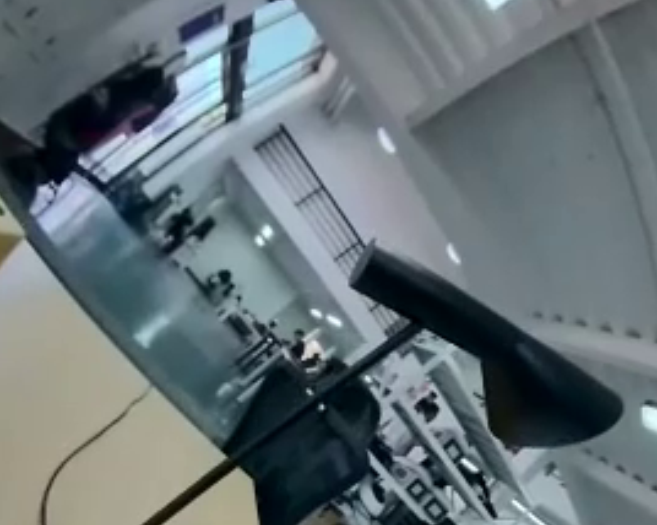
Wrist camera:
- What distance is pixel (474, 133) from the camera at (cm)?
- 233.8 centimeters
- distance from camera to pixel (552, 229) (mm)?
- 2167 millimeters
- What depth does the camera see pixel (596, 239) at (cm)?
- 187.2 centimeters
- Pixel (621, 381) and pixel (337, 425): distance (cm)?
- 243.8 centimeters
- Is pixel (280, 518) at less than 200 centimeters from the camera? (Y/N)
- Y
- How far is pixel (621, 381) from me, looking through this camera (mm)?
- 2129 millimeters
